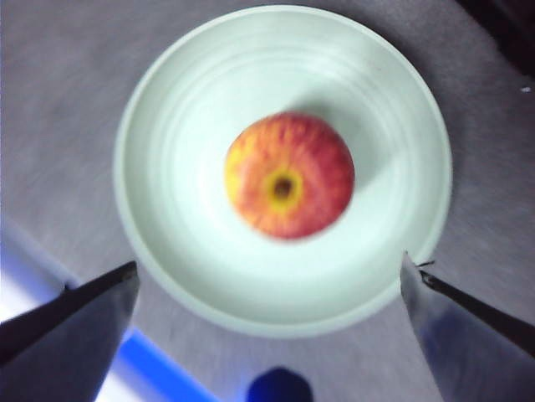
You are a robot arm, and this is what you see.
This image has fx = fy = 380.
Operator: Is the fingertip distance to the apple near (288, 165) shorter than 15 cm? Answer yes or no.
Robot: yes
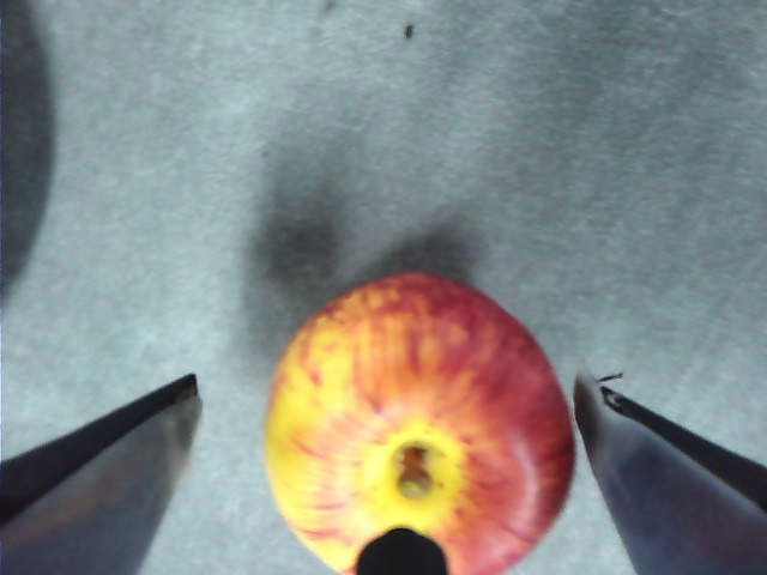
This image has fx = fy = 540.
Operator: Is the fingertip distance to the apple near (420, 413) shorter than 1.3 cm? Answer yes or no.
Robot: no
